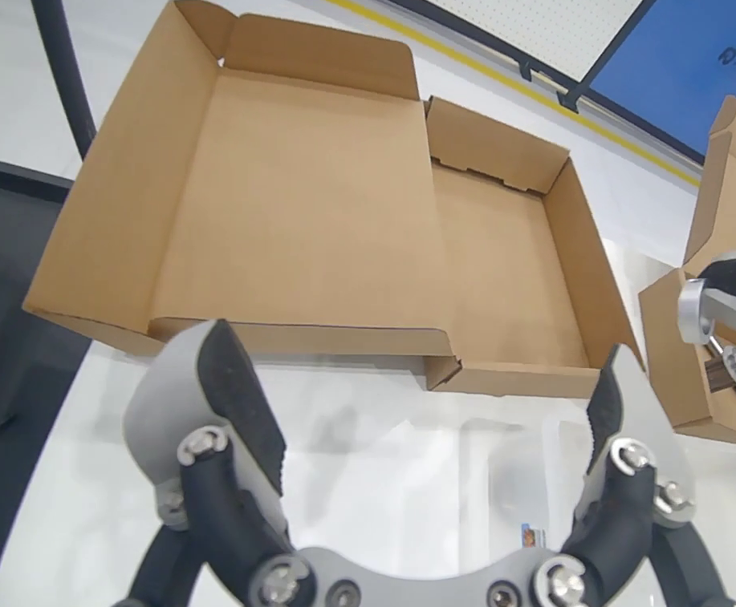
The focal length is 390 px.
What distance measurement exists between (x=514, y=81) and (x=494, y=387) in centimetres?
225.0

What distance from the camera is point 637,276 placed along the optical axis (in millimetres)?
516

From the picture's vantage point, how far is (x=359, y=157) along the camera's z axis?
378 mm

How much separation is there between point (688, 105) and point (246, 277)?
9.479 feet

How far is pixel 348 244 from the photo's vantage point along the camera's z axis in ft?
1.057

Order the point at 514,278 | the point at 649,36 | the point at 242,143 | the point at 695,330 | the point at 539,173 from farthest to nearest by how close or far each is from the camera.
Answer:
the point at 649,36, the point at 539,173, the point at 514,278, the point at 242,143, the point at 695,330

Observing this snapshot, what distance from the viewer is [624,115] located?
219.8 cm

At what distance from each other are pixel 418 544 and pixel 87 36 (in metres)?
1.720

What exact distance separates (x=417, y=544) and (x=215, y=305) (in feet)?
0.752

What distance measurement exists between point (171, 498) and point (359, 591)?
48 millimetres

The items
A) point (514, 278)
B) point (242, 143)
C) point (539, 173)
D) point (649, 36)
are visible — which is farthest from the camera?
point (649, 36)

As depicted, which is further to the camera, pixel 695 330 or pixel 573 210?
pixel 573 210

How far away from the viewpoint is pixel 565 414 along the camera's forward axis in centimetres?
36.5

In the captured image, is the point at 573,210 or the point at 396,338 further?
the point at 573,210

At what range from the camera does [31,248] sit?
52.1 cm

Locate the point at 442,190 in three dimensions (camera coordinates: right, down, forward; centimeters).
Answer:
(9.2, -13.8, 47.1)

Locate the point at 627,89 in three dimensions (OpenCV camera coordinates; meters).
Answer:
(1.483, -1.252, 2.062)

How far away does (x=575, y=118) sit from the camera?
2089mm

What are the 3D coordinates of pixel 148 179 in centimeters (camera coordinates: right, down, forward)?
(-15.6, -8.8, 29.7)

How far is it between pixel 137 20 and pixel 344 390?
1.678 meters

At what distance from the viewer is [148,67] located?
313 millimetres

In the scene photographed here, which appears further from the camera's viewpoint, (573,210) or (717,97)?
(717,97)

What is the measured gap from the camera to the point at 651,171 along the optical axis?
6.926 feet
